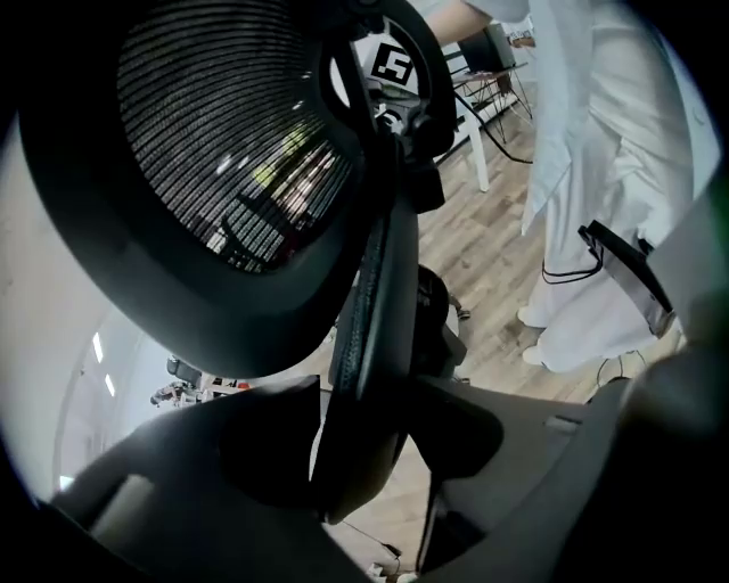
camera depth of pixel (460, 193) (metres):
1.311
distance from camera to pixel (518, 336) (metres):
0.727
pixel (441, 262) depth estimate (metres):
1.184
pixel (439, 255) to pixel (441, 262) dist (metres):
0.066
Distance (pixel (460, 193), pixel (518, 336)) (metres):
1.284
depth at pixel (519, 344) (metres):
0.710
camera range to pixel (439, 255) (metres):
1.216
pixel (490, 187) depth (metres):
1.144
